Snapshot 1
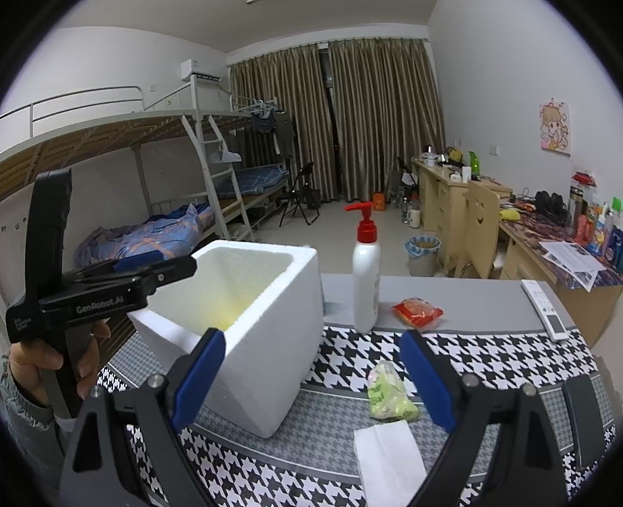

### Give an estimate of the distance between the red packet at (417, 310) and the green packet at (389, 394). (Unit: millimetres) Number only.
169

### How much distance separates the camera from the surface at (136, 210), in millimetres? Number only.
1998

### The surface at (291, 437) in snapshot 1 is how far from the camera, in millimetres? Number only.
226

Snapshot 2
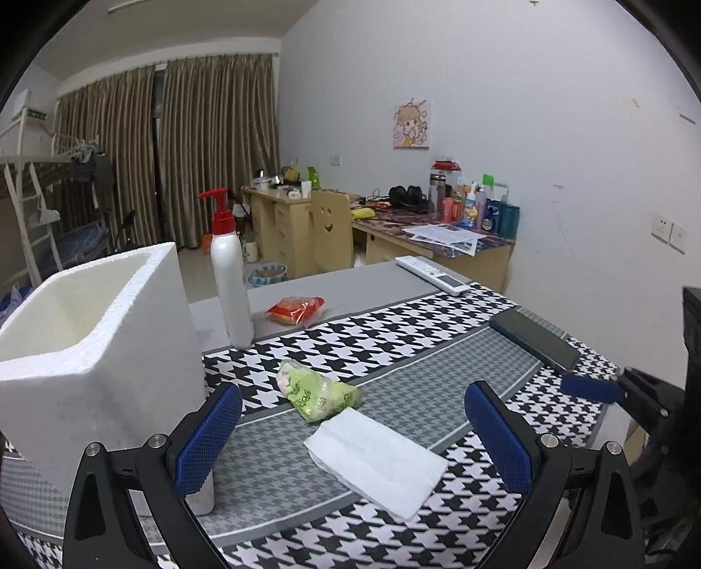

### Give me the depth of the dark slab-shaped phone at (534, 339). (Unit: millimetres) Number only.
339

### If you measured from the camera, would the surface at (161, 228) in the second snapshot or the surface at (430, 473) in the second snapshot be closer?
surface at (430, 473) in the second snapshot

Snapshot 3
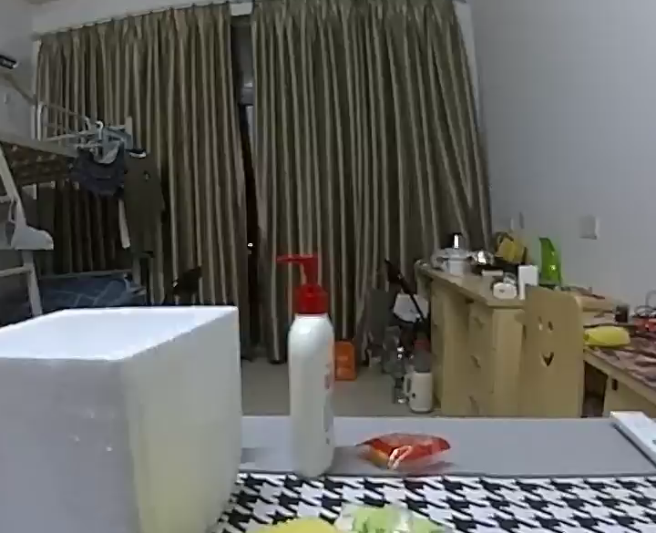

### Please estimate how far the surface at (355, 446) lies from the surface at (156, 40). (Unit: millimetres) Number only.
4121

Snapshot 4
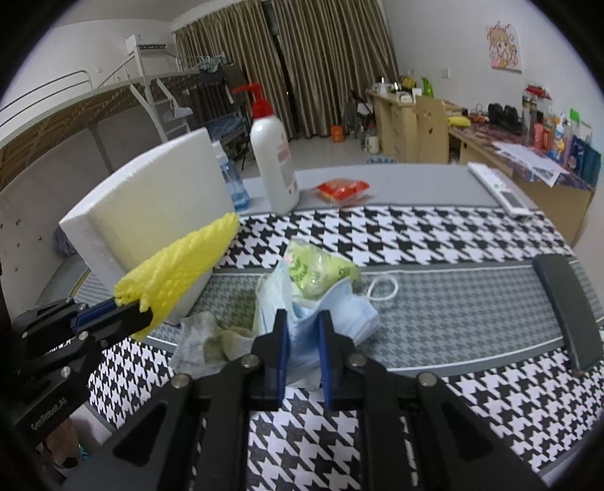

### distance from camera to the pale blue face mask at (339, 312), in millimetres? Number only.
134

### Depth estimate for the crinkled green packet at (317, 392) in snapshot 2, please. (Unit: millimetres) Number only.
234

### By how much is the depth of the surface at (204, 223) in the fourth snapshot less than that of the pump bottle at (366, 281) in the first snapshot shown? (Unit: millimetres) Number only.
63

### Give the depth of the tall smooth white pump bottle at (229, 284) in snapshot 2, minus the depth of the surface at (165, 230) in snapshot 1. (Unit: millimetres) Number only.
-1120

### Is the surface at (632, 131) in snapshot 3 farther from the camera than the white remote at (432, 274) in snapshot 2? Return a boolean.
true

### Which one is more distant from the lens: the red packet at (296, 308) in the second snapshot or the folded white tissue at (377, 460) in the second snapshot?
red packet

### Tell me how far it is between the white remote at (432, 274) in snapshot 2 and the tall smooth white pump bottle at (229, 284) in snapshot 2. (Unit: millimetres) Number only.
384

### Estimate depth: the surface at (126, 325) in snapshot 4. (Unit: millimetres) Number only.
100

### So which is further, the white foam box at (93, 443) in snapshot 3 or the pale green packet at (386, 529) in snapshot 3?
pale green packet

